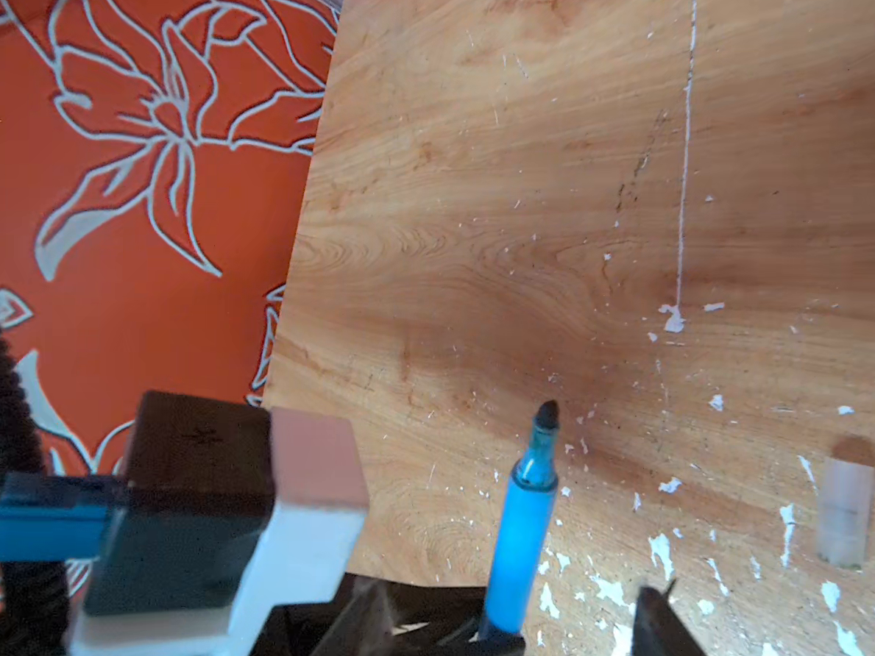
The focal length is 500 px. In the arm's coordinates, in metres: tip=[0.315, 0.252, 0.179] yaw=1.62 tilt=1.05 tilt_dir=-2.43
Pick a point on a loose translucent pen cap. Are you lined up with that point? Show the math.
Loose translucent pen cap: pixel (845, 509)
Going straight down, the gripper lands at: (791, 543)
Error right in the picture ~ 0.025 m
Error up in the picture ~ 0.013 m
Picture right, in the arm's axes = (cos(yaw), sin(yaw)) = (cos(1.62), sin(1.62)) = (-0.049, 0.999)
Picture up, in the arm's axes = (-sin(yaw), cos(yaw)) = (-0.999, -0.049)
Move = error right * picture right + error up * picture up = 0.025 * (-0.049, 0.999) + 0.013 * (-0.999, -0.049) = (-0.014, 0.024) m
Goal = tip + move = (0.315, 0.252) + (-0.014, 0.024) = (0.301, 0.276) m
Distance to move = sqrt((-0.014)**2 + 0.024**2) = 0.028 m
Lined up (within 0.02 m)? 0.028 >= 0.02, so no
